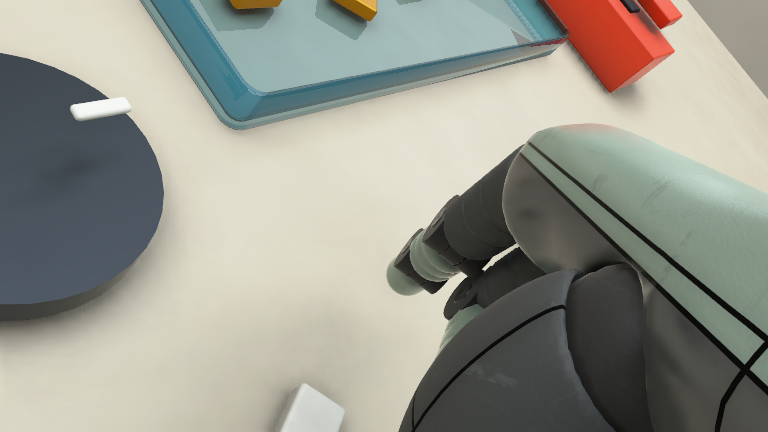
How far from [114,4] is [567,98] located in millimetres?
405

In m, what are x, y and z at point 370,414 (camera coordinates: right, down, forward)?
(-0.006, 0.085, 0.259)

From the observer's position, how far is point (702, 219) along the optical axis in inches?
3.35

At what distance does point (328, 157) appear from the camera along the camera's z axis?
327mm

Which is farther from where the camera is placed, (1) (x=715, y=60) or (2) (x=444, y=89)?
(1) (x=715, y=60)

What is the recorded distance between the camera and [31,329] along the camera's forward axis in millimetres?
198

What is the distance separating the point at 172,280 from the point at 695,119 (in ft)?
2.427

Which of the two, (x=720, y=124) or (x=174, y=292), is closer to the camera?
(x=174, y=292)

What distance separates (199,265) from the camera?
247 mm

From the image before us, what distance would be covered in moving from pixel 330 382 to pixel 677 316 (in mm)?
196

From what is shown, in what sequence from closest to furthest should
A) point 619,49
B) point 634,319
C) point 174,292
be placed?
1. point 634,319
2. point 174,292
3. point 619,49

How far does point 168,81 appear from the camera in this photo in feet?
0.943

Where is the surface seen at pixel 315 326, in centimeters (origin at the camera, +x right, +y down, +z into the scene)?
(-3.0, 4.8, 26.5)

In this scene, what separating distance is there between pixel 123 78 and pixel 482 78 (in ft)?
0.953

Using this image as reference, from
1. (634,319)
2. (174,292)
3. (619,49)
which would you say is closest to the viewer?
(634,319)

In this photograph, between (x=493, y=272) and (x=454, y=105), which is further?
(x=454, y=105)

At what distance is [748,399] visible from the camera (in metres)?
0.065

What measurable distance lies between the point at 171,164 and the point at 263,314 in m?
0.077

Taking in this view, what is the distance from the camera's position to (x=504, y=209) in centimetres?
13.9

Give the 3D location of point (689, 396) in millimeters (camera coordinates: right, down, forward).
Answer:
(36, 21, 71)

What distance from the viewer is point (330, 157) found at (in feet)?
1.074

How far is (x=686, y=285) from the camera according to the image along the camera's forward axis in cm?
7.9

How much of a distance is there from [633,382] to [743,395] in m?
0.018
